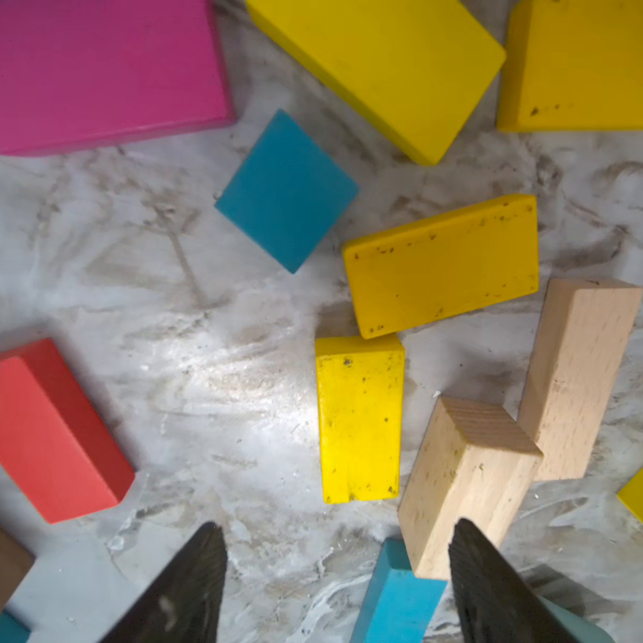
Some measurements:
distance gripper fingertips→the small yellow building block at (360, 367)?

48 mm.

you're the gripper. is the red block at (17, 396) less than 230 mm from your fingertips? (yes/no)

Yes.

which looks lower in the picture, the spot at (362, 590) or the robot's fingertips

The spot at (362, 590).

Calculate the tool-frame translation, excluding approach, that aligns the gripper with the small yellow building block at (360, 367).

7 mm right, 25 mm up.

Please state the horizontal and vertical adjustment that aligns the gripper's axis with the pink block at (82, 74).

62 mm left, 101 mm up.

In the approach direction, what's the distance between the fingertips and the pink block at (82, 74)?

41 mm.

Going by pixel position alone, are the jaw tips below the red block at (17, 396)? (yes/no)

Yes.

